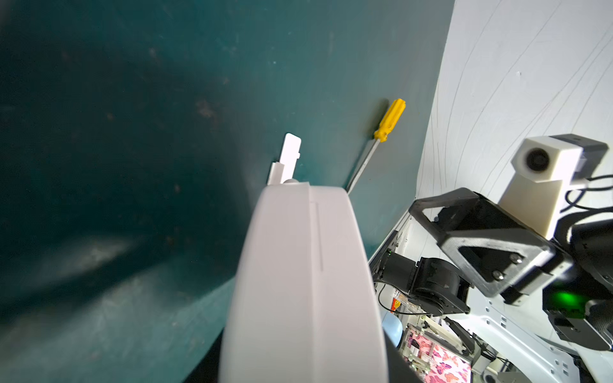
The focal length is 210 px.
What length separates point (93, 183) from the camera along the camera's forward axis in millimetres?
74

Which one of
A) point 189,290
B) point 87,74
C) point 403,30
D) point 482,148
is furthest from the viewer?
point 482,148

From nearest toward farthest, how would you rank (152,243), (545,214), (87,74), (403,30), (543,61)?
(87,74) → (152,243) → (545,214) → (403,30) → (543,61)

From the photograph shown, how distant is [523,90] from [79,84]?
70.3 cm

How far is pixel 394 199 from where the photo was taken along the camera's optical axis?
1.450ft

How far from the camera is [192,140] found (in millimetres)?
97

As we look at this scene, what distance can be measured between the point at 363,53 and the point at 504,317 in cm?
48.0

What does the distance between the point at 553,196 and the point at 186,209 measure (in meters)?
0.290

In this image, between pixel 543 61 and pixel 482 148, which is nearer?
pixel 543 61

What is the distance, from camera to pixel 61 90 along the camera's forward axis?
0.064m

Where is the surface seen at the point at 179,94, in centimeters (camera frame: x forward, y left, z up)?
(8.9, 5.1, 3.5)

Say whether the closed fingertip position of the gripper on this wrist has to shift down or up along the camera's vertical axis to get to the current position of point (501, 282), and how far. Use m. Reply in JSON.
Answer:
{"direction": "down", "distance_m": 0.034}

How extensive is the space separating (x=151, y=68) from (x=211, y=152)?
38mm

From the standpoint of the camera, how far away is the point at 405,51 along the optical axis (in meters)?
0.288

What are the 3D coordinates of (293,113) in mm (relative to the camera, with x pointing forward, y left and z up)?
(145, 7, 46)

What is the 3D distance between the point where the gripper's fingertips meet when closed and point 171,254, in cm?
6.7

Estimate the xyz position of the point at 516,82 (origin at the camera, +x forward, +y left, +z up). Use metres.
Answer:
(0.471, -0.469, 0.214)

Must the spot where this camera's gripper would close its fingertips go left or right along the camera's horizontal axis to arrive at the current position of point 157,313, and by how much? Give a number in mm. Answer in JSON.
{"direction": "left", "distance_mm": 71}

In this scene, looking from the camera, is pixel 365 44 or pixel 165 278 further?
pixel 365 44

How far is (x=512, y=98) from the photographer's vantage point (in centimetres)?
48.2

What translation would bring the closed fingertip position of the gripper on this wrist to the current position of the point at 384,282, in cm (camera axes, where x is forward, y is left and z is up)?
(37.1, -17.6, -14.6)

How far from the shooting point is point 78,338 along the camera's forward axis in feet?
0.267

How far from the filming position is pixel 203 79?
9.4cm

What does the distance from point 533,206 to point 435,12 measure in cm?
32.9

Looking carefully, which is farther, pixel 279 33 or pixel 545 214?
pixel 545 214

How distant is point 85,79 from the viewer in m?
0.067
